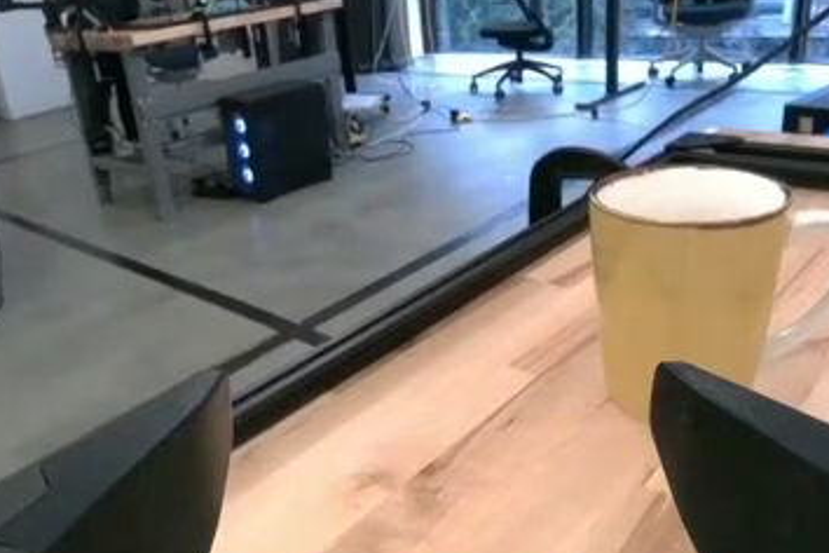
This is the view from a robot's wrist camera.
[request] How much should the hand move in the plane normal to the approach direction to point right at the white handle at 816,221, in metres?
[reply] Move the gripper 0.211 metres to the right and 0.051 metres down.
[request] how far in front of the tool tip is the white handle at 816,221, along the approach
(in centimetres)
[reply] Still 26.4 centimetres.
